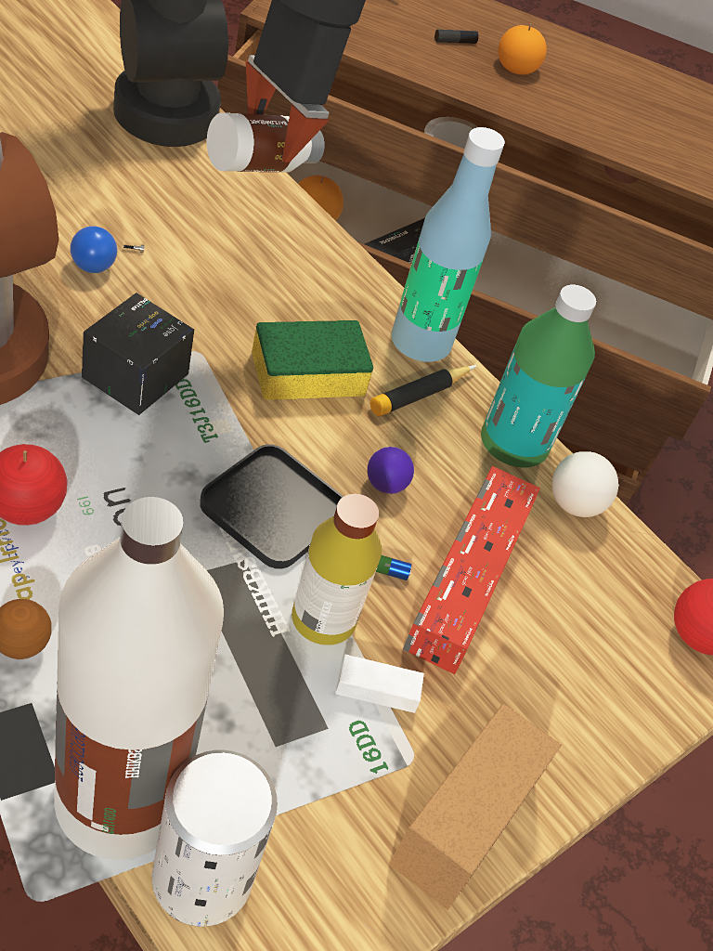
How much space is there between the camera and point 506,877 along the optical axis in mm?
870

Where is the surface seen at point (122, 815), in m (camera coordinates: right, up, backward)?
(-0.144, -0.210, -0.773)

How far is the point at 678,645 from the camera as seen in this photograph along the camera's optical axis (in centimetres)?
102.7

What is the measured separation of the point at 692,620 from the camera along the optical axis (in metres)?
0.995

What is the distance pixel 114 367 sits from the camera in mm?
1048

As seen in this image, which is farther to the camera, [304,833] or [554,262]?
[554,262]

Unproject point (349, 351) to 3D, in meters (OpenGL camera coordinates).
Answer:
(-0.006, 0.110, -1.118)

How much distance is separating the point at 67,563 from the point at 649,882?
1130 mm

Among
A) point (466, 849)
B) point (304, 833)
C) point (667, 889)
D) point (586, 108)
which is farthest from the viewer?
point (586, 108)

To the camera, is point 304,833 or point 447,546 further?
point 447,546

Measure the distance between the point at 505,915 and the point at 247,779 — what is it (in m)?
1.057

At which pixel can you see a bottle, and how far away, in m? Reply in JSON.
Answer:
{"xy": [338, 572], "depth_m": 0.889}

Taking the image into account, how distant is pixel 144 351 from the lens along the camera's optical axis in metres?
1.041

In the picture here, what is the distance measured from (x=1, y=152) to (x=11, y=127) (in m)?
0.377

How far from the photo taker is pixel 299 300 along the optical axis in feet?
3.948

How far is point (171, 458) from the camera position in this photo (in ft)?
3.439

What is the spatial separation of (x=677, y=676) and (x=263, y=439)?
1.299 feet

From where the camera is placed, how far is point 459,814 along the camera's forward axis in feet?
2.702
